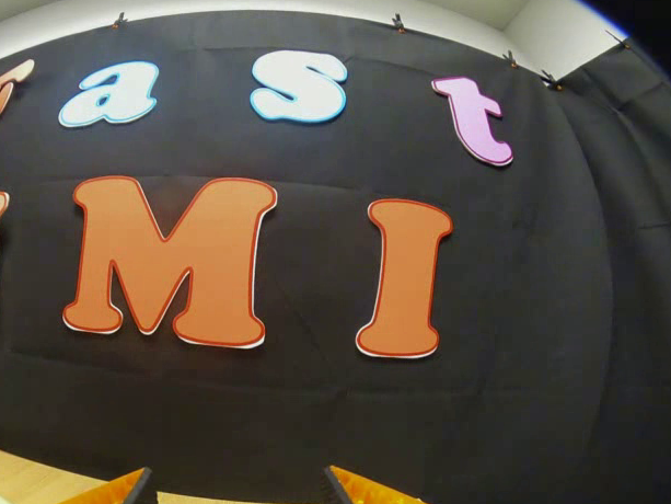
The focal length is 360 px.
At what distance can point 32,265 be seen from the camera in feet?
1.469

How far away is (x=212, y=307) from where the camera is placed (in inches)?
19.86

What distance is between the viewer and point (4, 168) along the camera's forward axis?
0.462m

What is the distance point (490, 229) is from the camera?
0.663m

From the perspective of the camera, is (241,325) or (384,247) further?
(384,247)

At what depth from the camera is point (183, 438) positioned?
1.533 feet

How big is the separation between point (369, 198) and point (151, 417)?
56.7 cm

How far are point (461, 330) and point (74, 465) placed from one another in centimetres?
80.4

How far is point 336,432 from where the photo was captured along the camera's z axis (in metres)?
0.528

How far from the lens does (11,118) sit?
0.481 m

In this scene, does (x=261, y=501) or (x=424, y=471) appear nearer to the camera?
(x=261, y=501)

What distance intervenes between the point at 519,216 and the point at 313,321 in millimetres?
518

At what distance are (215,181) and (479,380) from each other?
0.631m

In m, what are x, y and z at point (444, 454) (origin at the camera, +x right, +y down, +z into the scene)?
(0.252, 0.426, 0.571)

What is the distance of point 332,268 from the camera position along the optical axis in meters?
0.564

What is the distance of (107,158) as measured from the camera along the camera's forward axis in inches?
20.39

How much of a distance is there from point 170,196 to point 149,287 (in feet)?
0.576

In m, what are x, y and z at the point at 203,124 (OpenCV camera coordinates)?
(-0.217, -0.273, 0.568)

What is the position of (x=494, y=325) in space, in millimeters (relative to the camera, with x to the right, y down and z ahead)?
(320, 142, 628)

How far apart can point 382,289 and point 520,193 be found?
1.430 feet

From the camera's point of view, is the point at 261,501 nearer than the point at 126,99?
Yes
